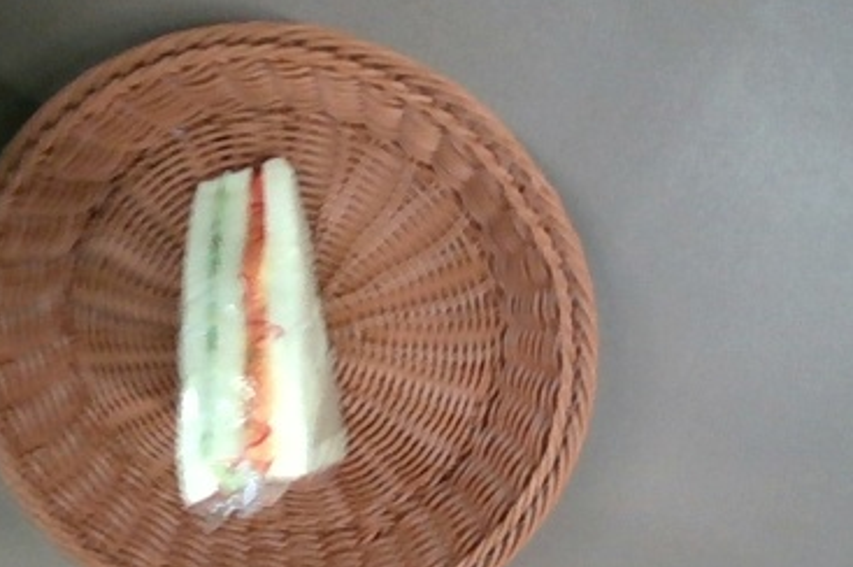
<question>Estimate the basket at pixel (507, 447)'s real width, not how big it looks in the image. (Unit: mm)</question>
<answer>I'd put it at 289 millimeters.</answer>
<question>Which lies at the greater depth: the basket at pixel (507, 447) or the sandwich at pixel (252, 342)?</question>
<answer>The basket.</answer>
